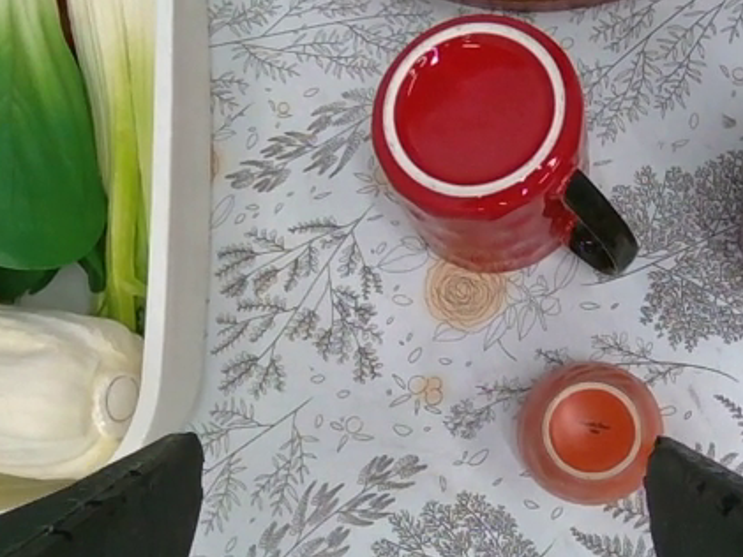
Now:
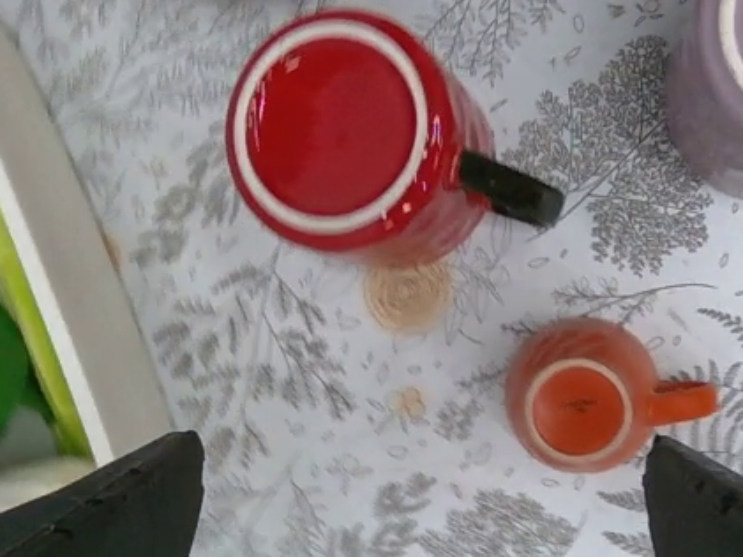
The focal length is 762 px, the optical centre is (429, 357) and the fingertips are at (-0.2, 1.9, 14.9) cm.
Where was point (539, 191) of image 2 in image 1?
[620, 237]
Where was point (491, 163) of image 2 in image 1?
[595, 191]
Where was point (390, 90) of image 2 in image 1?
[537, 97]
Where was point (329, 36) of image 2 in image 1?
[503, 35]
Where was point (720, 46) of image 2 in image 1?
out of view
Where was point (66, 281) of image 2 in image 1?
[180, 163]
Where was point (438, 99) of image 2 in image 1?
[572, 121]
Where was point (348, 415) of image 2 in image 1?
[370, 380]
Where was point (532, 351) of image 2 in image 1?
[560, 375]
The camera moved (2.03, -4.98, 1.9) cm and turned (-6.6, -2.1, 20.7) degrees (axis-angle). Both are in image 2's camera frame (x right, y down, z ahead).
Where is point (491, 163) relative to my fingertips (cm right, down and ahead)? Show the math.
Same point in image 1: (595, 191)
Lens distortion: small
With the camera's turn undone = (595, 191) rotated by (6.6, 2.1, -20.7) degrees = (542, 40)
Disparity in y = 40 - 163 = -123 px
Pixels from centre = 40 - 357 = -317 px
Depth = (focal length * move down - pixels from centre * move ahead) / disparity = (762 * (-4.98) - (-317) * 1.9) / (-123) = (-3794.76 - (-602.3)) / (-123) = -3192.46 / (-123) = 26.0 cm
Right of the camera = (x - centre x) * depth / focal length = (491 - 429) * 26.0 / 762 = 2.1 cm
Down from the camera = (y - centre y) * depth / focal length = (163 - 357) * 26.0 / 762 = -6.6 cm
Offset = (right, down, depth) - fingertips = (2.1, -6.6, 26.0) - (-0.2, 1.9, 14.9) = (2.3, -8.5, 11.1) cm
Between the fingers? no
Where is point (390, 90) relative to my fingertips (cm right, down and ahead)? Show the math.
Same point in image 1: (537, 97)
Lens distortion: small
With the camera's turn undone = (537, 97) rotated by (6.6, 2.1, -20.7) degrees = (450, -33)
Disparity in y = -33 - 90 = -123 px
Pixels from centre = -33 - 357 = -390 px
Depth = (focal length * move down - pixels from centre * move ahead) / disparity = (762 * (-4.98) - (-390) * 1.9) / (-123) = (-3794.76 - (-741)) / (-123) = -3053.76 / (-123) = 24.8 cm
Right of the camera = (x - centre x) * depth / focal length = (390 - 429) * 24.8 / 762 = -1.3 cm
Down from the camera = (y - centre y) * depth / focal length = (90 - 357) * 24.8 / 762 = -8.7 cm
Offset = (right, down, depth) - fingertips = (-1.3, -8.7, 24.8) - (-0.2, 1.9, 14.9) = (-1.1, -10.6, 9.9) cm
Between the fingers? no
